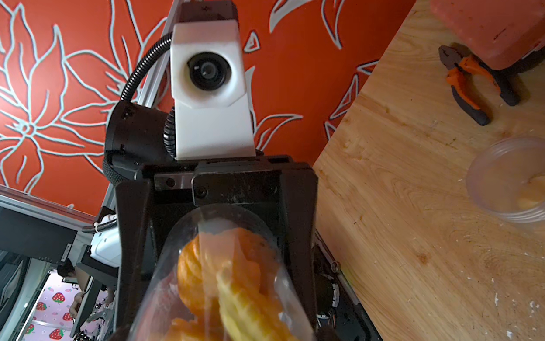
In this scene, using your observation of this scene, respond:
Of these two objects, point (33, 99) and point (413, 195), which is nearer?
point (413, 195)

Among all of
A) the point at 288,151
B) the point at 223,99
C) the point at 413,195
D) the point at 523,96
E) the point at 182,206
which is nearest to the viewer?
the point at 223,99

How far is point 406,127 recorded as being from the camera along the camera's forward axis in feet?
1.79

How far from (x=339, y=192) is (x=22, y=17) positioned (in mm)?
698

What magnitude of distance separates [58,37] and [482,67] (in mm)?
715

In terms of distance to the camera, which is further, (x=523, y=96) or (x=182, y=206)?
(x=523, y=96)

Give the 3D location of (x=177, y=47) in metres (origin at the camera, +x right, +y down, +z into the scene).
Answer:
(-0.041, -0.048, 0.120)

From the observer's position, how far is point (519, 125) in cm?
40.4

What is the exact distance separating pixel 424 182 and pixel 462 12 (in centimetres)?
22.4

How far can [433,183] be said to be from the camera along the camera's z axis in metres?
0.47

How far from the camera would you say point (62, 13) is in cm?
51.0

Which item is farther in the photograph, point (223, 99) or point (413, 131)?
point (413, 131)

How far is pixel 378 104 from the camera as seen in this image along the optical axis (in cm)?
62.8

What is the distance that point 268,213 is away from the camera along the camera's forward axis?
0.538 feet

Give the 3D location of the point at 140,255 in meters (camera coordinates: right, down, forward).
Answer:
(-0.061, 0.036, 0.125)

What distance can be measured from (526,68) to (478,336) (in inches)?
11.88

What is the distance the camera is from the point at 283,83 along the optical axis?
2.263 ft

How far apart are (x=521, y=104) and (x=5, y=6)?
82.6 centimetres

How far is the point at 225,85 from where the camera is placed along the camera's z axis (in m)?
0.13

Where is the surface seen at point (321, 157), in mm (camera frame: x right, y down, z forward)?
(108, -29, 725)

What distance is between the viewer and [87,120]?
1.957 ft

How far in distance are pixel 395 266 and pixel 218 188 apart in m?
0.39

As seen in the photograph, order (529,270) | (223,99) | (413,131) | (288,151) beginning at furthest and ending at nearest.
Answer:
(288,151)
(413,131)
(529,270)
(223,99)
